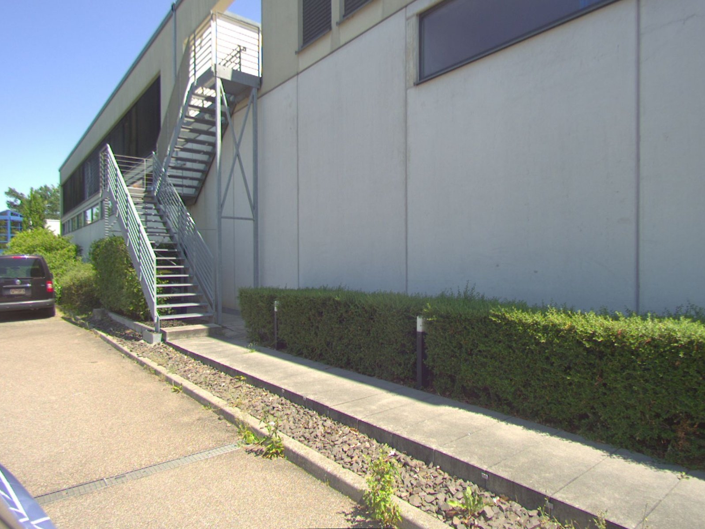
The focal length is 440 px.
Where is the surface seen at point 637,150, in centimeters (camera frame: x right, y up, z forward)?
(259, 100, 398)

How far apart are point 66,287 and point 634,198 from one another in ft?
51.7

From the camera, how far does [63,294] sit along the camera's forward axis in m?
15.4

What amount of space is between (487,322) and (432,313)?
2.77 feet

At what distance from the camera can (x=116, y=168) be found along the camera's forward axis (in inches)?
404

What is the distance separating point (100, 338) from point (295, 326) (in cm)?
545

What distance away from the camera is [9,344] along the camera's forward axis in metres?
9.15

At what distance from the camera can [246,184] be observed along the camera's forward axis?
33.1ft

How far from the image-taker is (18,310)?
39.8ft

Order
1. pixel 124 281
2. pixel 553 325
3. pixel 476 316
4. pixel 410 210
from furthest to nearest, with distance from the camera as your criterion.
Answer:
pixel 124 281 → pixel 410 210 → pixel 476 316 → pixel 553 325

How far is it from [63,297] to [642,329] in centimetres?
1748

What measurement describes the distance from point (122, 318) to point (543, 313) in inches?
420

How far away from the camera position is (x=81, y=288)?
1294 centimetres

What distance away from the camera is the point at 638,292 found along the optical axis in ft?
13.0

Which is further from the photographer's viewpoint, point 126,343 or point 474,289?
point 126,343

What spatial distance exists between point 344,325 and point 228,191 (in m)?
6.61

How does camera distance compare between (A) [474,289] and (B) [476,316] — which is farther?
(A) [474,289]

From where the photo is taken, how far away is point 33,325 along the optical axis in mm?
12074

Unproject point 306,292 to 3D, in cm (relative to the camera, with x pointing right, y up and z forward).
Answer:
(-74, -45, 708)

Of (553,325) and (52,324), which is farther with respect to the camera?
(52,324)

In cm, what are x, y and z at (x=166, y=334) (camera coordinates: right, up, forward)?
(-318, -117, 753)

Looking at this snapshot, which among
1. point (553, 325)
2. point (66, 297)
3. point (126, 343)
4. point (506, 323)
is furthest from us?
point (66, 297)

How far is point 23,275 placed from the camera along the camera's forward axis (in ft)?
40.2
